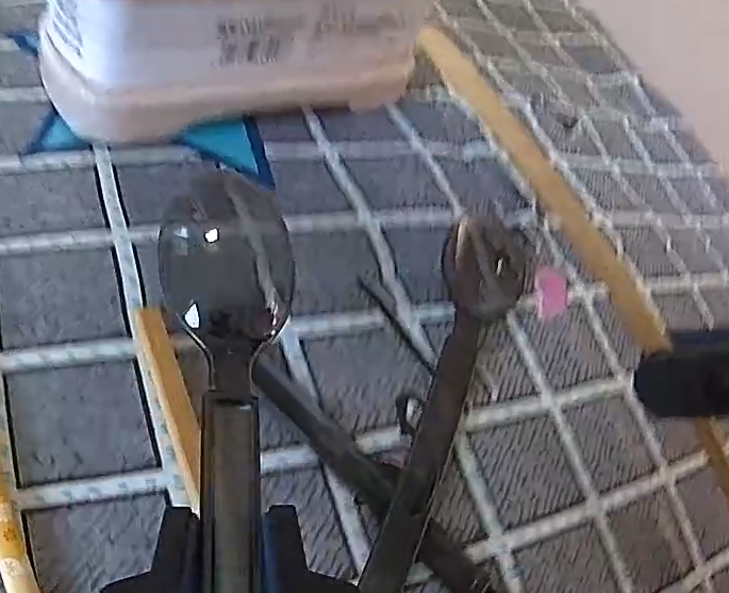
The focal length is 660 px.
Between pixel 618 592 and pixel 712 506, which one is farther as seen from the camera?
pixel 712 506

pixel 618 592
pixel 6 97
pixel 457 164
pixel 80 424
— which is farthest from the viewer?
pixel 457 164

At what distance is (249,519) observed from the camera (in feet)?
0.37

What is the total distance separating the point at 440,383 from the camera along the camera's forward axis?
19.7 centimetres

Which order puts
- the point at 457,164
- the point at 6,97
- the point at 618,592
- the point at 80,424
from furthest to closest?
the point at 457,164 → the point at 6,97 → the point at 618,592 → the point at 80,424

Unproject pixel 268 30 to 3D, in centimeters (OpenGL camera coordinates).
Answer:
(-3.0, 9.3, -21.4)

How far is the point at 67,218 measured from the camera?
190 millimetres

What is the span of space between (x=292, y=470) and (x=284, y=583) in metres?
0.08

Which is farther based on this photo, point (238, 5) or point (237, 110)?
point (237, 110)

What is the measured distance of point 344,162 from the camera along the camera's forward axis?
0.25 meters

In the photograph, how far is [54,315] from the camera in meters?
0.17

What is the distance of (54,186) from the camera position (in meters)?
0.20

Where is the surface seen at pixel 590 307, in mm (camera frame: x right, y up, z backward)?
(92, -3, -255)

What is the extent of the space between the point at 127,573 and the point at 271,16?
179 millimetres

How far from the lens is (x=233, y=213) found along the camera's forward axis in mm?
148

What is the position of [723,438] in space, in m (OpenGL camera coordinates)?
(0.157, -0.055, -0.247)

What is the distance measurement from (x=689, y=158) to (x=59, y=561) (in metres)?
0.40

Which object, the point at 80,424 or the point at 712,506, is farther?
the point at 712,506

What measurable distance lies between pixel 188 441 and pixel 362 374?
0.191 feet

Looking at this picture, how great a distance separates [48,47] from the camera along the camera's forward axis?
20.9 centimetres

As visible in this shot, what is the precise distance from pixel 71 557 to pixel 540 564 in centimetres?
13.2

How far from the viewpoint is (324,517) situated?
0.544 ft

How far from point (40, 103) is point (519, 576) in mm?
230
